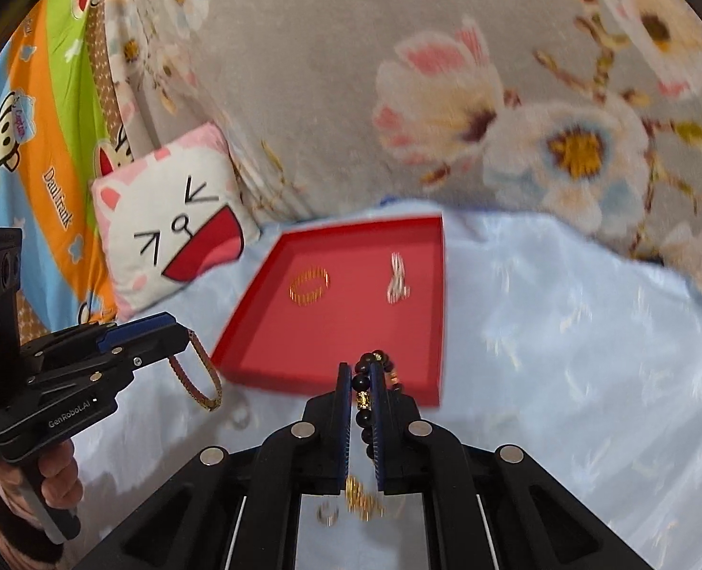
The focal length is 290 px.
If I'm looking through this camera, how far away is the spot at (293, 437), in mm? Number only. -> 72
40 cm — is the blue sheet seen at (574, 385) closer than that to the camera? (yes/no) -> Yes.
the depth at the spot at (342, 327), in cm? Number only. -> 34.1
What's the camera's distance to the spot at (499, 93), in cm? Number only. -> 23.6
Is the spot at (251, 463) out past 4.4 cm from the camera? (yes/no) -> Yes.
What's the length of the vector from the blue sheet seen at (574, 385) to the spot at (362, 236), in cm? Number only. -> 33.1
